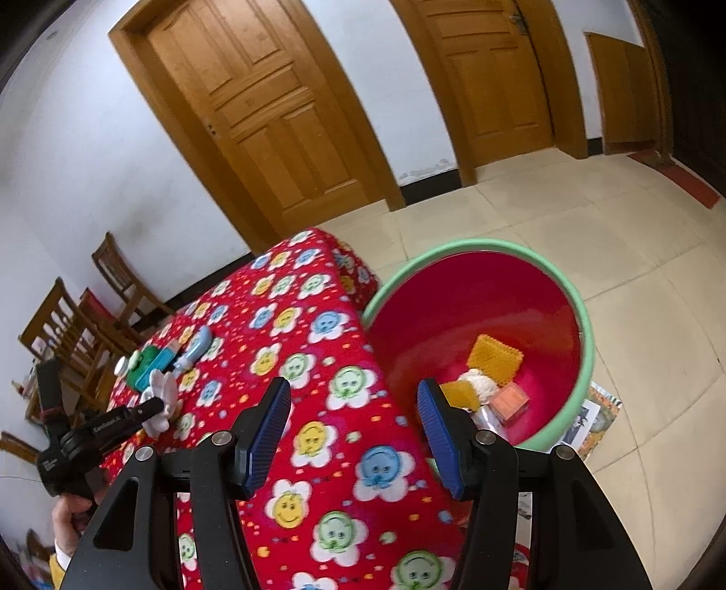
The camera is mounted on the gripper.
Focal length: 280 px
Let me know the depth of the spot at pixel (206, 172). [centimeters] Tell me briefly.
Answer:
The spot at pixel (206, 172) is at a depth of 128.5 centimeters.
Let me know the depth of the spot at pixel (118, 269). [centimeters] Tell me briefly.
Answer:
The spot at pixel (118, 269) is at a depth of 158.2 centimeters.
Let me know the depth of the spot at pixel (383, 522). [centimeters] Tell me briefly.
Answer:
The spot at pixel (383, 522) is at a depth of 12.8 centimeters.
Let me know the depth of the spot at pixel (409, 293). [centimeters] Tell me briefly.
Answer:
The spot at pixel (409, 293) is at a depth of 33.1 centimeters.
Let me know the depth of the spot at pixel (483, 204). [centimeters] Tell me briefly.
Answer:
The spot at pixel (483, 204) is at a depth of 124.3 centimeters.
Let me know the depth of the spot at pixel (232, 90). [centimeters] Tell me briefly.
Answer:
The spot at pixel (232, 90) is at a depth of 111.3 centimeters.
